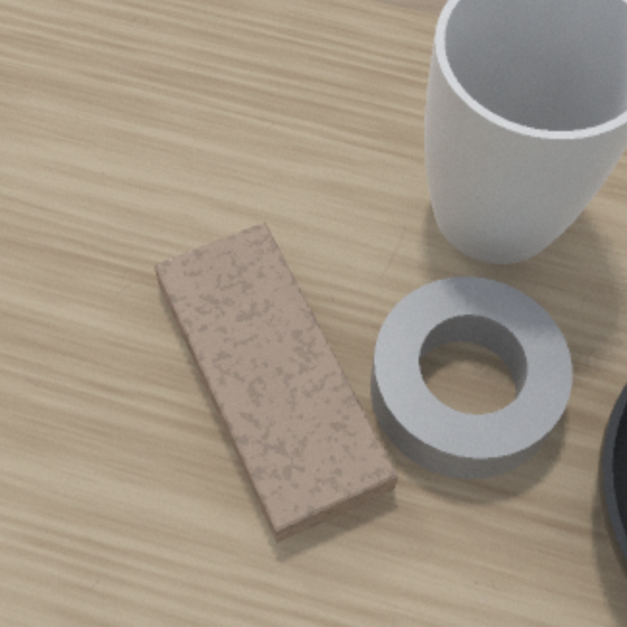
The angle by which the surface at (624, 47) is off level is 89 degrees.
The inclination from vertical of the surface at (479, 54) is 4 degrees.
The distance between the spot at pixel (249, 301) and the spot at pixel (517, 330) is 8.1 cm.
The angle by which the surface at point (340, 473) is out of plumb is 90 degrees.
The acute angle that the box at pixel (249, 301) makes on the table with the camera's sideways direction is 65 degrees.
